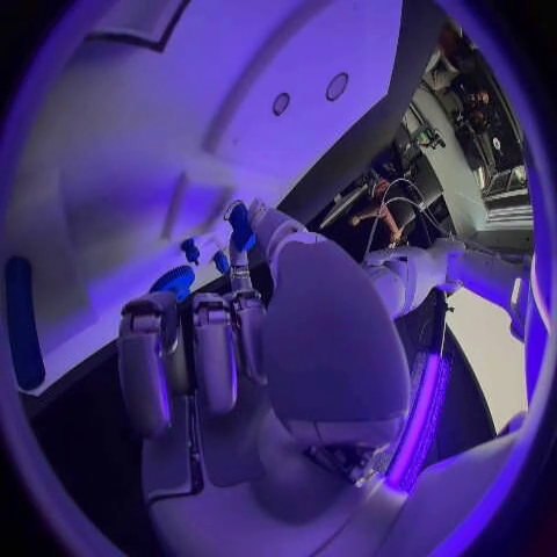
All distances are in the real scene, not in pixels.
**Question:** The spot at pixel x=183, y=187 from the spot at pixel x=140, y=215, distance?
**Answer:** 0.031 m

**Question:** The spot at pixel x=200, y=197 from the spot at pixel x=183, y=233, distance?
A) 0.032 m
B) 0.058 m
**Answer:** A)

**Question:** The spot at pixel x=178, y=251 from the spot at pixel x=260, y=132, distance?
A) 0.115 m
B) 0.195 m
**Answer:** A)

**Question:** Tell me the distance between the camera and the spot at pixel x=183, y=233.
A) 0.071 m
B) 0.115 m
**Answer:** B)

**Question:** Range to the spot at pixel x=200, y=197?
A) 0.198 m
B) 0.140 m
C) 0.099 m
D) 0.280 m
**Answer:** C)

**Question:** Work out whether the spot at pixel x=178, y=251 or the spot at pixel x=212, y=259 is the more distant one.
A) the spot at pixel x=178, y=251
B) the spot at pixel x=212, y=259
**Answer:** B)

**Question:** Camera distance of the spot at pixel x=140, y=215?
A) 0.036 m
B) 0.009 m
C) 0.018 m
D) 0.073 m
**Answer:** D)

**Question:** I'd like the distance from the camera to the spot at pixel x=260, y=132.
A) 0.026 m
B) 0.148 m
C) 0.047 m
D) 0.083 m
**Answer:** D)

